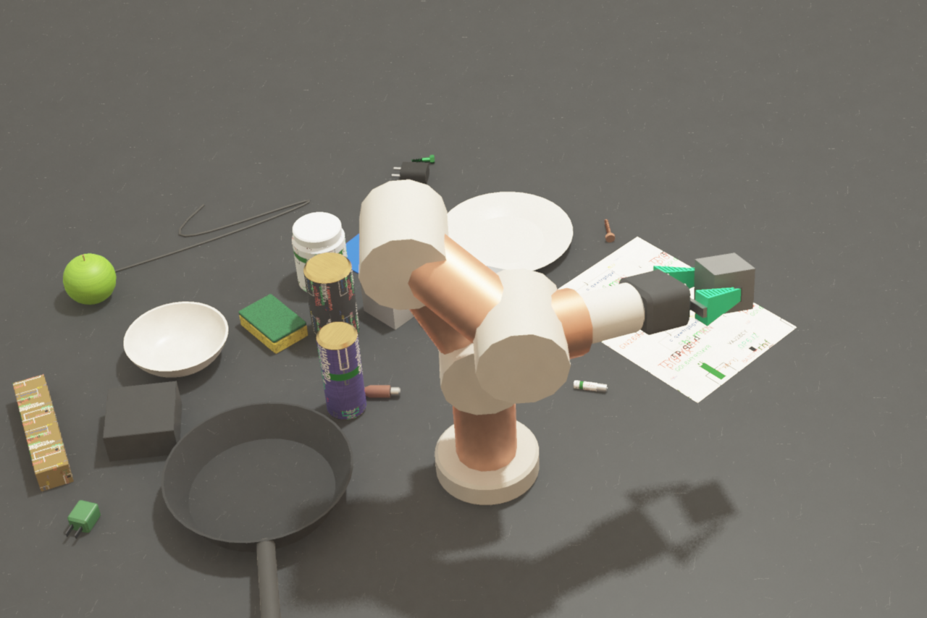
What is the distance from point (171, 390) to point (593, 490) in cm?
57.4

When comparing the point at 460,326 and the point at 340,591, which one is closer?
the point at 460,326

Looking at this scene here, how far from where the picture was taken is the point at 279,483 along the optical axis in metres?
1.908

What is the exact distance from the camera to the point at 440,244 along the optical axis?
162.6cm

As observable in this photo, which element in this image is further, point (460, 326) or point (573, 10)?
point (573, 10)

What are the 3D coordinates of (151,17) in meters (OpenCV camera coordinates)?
(-0.591, -0.554, 2.848)

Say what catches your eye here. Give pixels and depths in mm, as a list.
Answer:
- battery [590, 386]: 2008 mm
- bowl [176, 339]: 2130 mm

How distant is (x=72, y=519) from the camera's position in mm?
1856

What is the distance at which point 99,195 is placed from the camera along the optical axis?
7.916ft

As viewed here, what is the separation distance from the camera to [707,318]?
1669mm

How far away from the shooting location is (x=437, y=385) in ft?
6.683

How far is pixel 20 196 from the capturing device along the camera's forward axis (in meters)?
2.422

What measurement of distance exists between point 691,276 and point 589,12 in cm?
115.0

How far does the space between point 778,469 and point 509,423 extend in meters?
0.350

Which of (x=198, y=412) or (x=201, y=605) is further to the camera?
(x=198, y=412)

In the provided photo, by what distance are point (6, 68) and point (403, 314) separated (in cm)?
105.9

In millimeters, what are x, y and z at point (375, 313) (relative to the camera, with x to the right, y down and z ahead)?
(-126, 7, 2144)

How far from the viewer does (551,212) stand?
2.295 m
